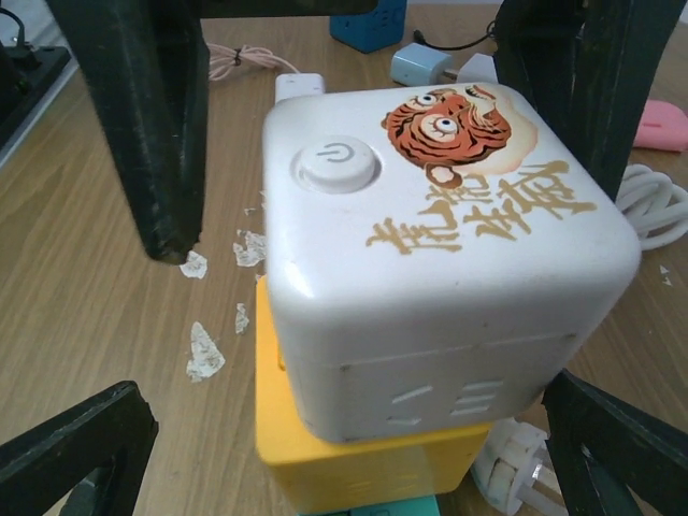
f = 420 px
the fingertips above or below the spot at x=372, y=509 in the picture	above
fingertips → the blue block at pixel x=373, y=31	0.431 metres
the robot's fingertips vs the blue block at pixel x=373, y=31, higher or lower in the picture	lower
